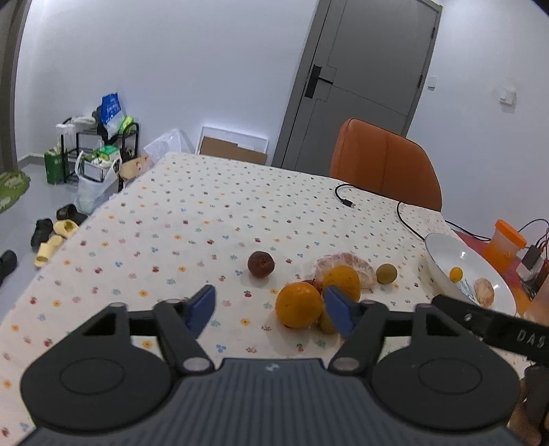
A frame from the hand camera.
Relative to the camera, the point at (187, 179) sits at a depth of 38.6 cm.
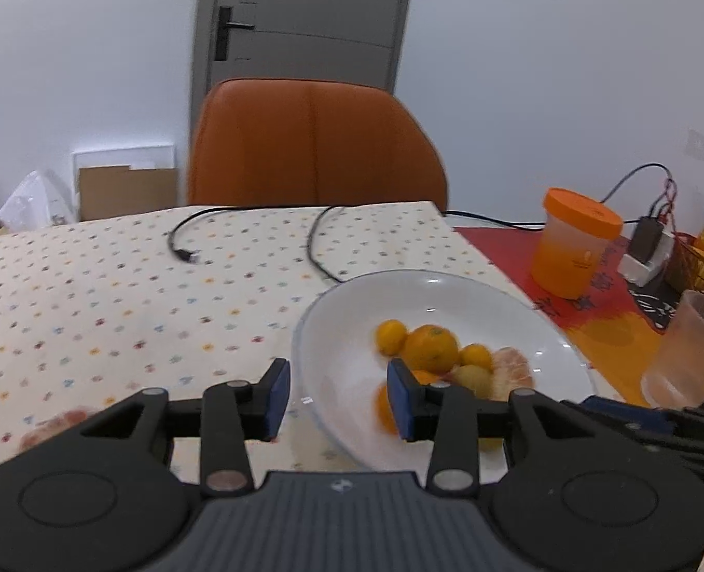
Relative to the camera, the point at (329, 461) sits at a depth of 19.6 cm.
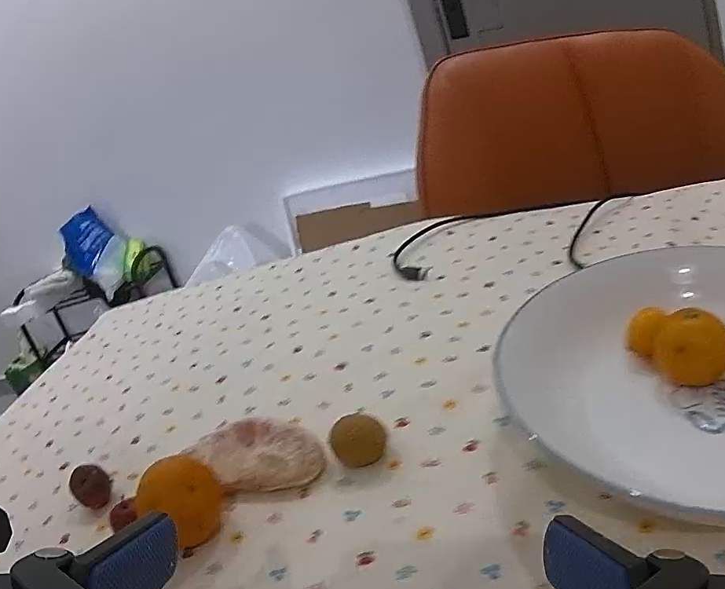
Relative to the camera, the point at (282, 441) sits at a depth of 27.4 cm.
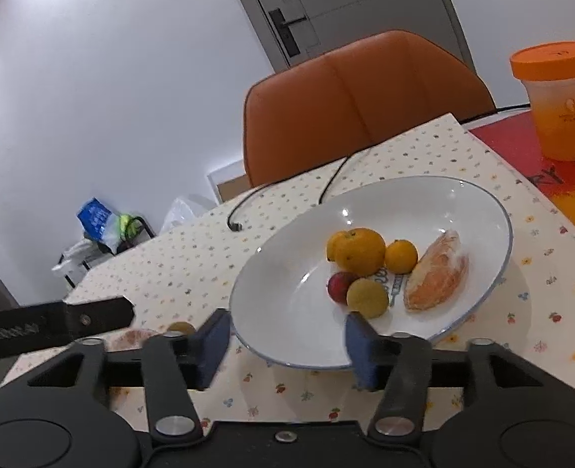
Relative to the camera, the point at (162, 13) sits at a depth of 144.9 cm.
